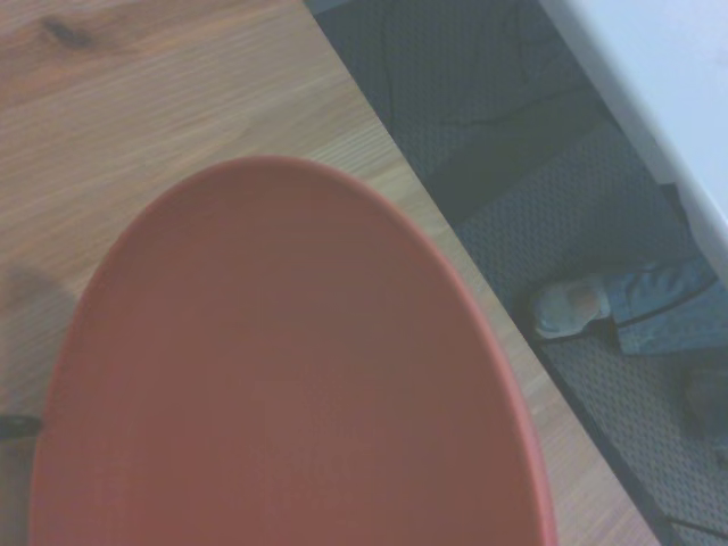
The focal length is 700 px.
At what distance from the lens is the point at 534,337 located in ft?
4.05

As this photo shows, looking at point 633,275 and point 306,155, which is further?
point 633,275

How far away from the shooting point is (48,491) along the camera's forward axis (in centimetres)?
24.2

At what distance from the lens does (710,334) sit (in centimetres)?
116.6

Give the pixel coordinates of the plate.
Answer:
(295,375)

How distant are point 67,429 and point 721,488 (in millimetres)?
1361

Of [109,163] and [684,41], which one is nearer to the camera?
[109,163]

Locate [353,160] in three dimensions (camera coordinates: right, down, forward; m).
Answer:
(-0.004, -0.058, 0.350)

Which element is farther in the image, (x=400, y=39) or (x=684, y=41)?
(x=400, y=39)

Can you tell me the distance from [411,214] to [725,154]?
0.20m

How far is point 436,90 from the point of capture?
1.26 m

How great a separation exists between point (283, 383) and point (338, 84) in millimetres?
201

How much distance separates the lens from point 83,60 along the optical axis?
31.7 centimetres

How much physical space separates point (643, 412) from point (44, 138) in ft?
4.03

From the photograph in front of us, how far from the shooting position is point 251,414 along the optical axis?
215 millimetres

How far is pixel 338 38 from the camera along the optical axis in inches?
48.05

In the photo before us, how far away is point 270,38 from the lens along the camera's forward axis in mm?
354

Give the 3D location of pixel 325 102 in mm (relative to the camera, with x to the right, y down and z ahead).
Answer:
(-18, -88, 354)
